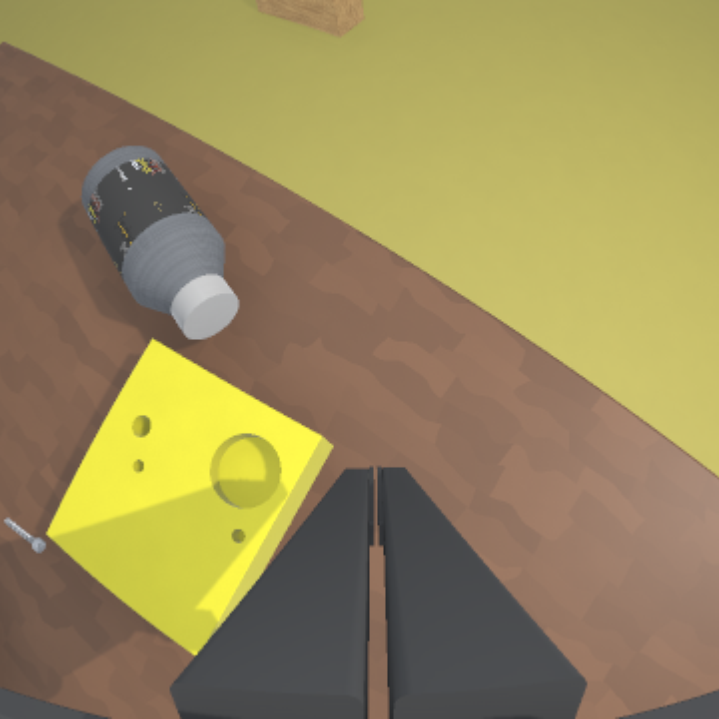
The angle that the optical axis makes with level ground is 71°.
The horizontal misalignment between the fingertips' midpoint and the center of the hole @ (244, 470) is 0.06 metres.
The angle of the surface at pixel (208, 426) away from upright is 90°.
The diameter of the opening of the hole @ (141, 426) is 0.01 metres.
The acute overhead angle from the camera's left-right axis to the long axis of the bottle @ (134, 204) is 52°.
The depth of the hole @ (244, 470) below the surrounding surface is 0.01 metres.
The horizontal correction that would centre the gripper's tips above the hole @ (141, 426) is 0.11 metres.
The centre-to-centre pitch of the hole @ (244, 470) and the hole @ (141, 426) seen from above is 0.05 metres.
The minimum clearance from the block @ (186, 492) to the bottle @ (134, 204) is 0.01 metres.
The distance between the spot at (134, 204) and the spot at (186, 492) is 0.14 metres.
